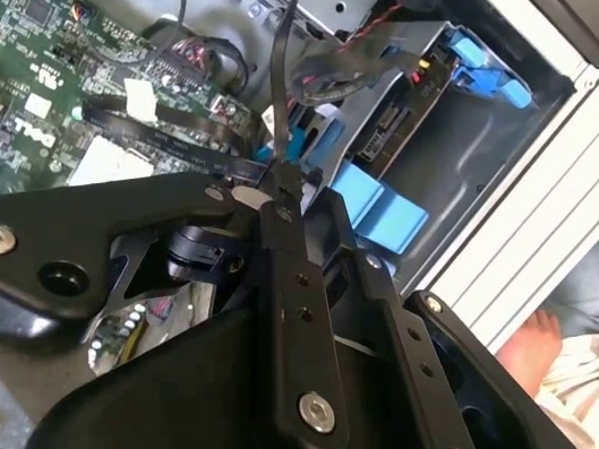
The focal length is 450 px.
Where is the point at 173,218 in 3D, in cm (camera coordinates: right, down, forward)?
(-2.6, -0.1, 9.3)

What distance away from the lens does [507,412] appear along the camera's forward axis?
0.298 feet

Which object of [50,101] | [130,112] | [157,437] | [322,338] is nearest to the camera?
[157,437]

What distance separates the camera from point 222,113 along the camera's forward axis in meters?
0.314

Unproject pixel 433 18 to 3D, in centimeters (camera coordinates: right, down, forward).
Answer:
(6.3, -9.8, 21.2)

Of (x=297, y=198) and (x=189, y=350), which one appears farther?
(x=297, y=198)

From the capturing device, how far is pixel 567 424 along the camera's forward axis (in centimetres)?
66.8

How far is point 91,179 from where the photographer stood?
0.304m

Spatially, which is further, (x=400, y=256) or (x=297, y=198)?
(x=400, y=256)

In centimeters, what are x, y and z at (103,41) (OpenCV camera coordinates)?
(-12.5, -11.7, 27.9)

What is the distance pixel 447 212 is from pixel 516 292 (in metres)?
0.299

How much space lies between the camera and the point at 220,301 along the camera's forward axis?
0.369 feet

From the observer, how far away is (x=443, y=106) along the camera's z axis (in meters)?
0.288

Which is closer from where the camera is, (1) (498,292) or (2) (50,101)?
(2) (50,101)

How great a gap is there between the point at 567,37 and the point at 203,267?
0.185 meters

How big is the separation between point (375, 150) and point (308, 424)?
166 millimetres

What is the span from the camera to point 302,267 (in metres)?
0.097

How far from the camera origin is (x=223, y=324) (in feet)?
0.270

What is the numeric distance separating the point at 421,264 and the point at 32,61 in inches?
10.47

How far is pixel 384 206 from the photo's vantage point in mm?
223

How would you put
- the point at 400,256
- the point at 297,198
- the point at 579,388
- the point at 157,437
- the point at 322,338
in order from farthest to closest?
1. the point at 579,388
2. the point at 400,256
3. the point at 297,198
4. the point at 322,338
5. the point at 157,437

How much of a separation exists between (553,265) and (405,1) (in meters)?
0.377

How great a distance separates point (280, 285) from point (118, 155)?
255mm
